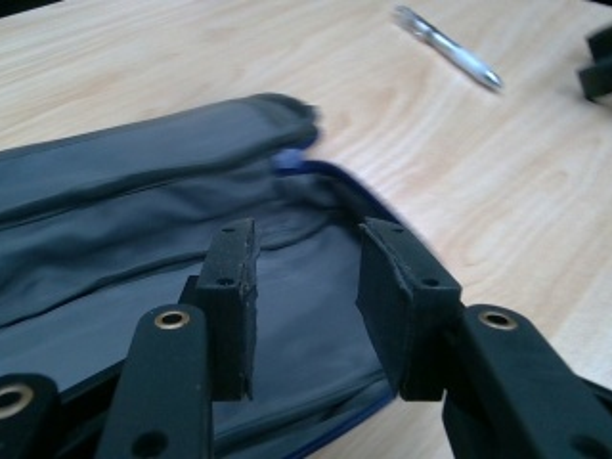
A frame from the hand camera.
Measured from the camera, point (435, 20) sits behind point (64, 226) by twenty-two centimetres.
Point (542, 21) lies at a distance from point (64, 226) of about forty-four centimetres.
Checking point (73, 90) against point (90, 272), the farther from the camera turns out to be point (73, 90).
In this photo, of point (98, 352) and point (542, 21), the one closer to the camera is point (98, 352).
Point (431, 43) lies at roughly thirty-seven centimetres from the camera.
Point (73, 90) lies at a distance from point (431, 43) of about twenty-nine centimetres.
